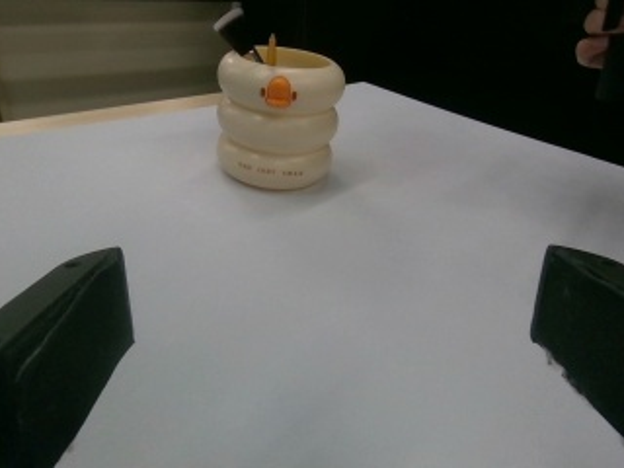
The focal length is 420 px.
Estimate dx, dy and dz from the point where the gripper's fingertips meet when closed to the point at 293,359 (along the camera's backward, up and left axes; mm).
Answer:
(-97, -55, 13)

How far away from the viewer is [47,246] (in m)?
0.257

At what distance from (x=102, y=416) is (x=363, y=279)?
0.539ft

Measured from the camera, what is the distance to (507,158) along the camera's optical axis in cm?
49.4

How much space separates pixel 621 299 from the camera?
7.3 cm

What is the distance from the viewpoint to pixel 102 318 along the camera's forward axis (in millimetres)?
75

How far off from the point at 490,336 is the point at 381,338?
0.214 ft

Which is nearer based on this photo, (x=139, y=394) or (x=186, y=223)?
(x=139, y=394)

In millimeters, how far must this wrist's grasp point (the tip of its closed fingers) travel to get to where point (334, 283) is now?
154

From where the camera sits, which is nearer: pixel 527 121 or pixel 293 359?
pixel 293 359

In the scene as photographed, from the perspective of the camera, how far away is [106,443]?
163 millimetres

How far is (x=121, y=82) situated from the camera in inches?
61.11

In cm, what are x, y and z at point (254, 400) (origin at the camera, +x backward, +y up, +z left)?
(-18.9, -7.5, 2.6)

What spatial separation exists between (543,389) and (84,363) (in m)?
0.222

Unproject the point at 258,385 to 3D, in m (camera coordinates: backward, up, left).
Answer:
(-0.196, -0.071, 0.025)

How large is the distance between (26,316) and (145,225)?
24.3 centimetres

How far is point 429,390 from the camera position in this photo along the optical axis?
20.8 cm

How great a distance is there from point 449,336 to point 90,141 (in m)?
0.355

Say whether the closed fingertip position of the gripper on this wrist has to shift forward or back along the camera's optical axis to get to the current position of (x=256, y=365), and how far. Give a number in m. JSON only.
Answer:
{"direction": "forward", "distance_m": 0.091}

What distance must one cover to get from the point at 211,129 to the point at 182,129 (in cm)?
3.1

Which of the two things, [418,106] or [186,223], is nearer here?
[186,223]

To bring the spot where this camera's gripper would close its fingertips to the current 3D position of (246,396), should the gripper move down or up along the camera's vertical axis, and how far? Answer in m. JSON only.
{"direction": "down", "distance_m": 0.066}

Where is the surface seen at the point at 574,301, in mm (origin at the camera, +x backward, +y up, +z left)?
(-82, -13, -49)

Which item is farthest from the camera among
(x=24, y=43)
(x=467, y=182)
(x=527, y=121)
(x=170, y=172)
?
(x=24, y=43)

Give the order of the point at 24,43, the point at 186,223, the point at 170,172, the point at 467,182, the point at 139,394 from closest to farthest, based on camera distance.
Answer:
the point at 139,394 → the point at 186,223 → the point at 170,172 → the point at 467,182 → the point at 24,43

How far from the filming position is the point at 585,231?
36.9cm

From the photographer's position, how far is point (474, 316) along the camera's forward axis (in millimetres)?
258
